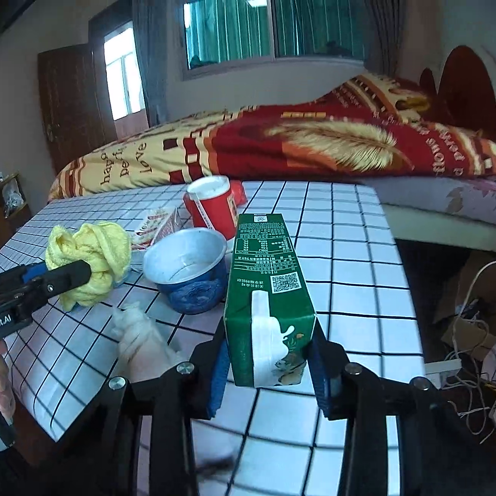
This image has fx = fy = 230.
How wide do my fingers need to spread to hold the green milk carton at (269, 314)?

3.7 centimetres or so.

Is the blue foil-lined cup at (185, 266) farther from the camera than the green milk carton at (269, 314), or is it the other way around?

The blue foil-lined cup is the farther one.

